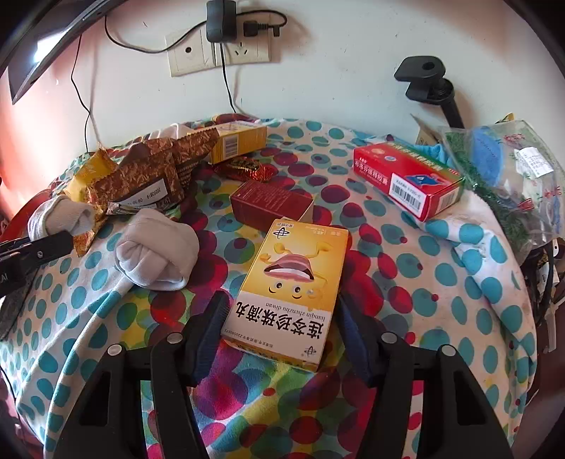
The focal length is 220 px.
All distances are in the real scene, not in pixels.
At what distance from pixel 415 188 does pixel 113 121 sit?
21.34 inches

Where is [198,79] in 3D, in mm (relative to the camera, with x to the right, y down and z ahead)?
(-137, -264, 265)

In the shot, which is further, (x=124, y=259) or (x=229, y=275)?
(x=229, y=275)

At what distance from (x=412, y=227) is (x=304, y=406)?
17.3 cm

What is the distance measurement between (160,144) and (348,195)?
17.9 cm

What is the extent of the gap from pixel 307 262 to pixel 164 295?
10.9cm

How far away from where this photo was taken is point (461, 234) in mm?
137

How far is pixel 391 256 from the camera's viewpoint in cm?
15.9

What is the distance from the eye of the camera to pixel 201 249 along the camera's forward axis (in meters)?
0.170

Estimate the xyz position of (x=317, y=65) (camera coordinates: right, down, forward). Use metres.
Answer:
(0.053, -0.258, 0.243)

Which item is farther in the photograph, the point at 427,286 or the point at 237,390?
the point at 427,286

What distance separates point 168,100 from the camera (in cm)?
29.1

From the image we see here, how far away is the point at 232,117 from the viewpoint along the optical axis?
12.39 inches

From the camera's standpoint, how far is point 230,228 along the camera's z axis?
0.184m

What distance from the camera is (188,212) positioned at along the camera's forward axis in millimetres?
200

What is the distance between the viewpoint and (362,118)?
0.298 metres

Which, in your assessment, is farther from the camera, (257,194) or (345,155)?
(345,155)

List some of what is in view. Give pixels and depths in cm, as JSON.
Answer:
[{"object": "yellow cardboard medicine box", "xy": [290, 289], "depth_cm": 11.0}, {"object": "polka-dot cloth", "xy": [423, 300], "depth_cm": 13.1}]
